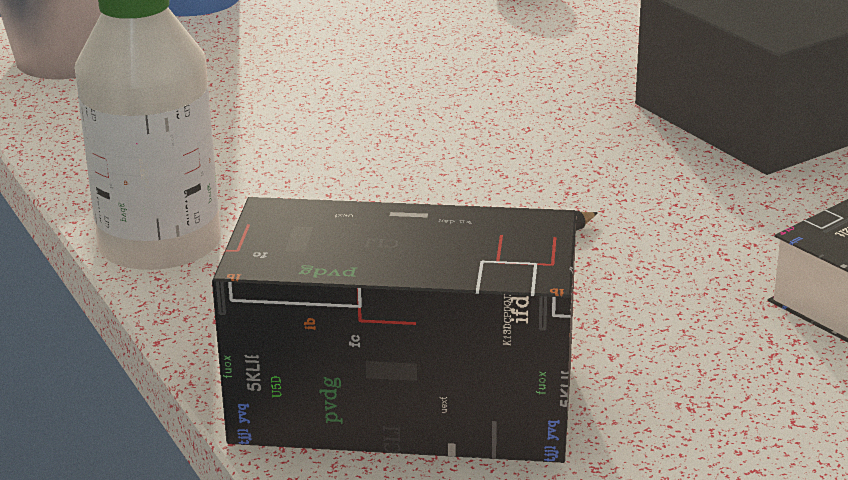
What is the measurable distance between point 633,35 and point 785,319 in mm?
311

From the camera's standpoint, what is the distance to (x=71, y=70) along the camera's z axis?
924 millimetres

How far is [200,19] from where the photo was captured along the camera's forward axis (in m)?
1.001

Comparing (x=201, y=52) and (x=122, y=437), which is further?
(x=122, y=437)

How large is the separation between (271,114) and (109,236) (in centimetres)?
16.6

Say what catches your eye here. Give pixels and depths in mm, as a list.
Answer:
- box (397,328): 594 mm

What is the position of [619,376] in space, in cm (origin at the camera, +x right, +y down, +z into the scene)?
(7.9, 5.5, 66.5)

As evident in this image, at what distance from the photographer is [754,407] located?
2.118ft

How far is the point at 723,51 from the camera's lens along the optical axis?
0.814 metres

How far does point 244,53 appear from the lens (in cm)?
95.5

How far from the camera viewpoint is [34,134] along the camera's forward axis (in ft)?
2.841

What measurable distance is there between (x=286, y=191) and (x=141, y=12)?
5.55 inches

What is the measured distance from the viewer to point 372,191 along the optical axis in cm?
80.6

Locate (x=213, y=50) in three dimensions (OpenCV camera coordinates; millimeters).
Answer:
(-122, -110, 959)

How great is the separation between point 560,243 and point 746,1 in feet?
0.931

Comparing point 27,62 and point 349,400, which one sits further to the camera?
point 27,62

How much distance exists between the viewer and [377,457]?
0.621 metres

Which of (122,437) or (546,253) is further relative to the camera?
(122,437)
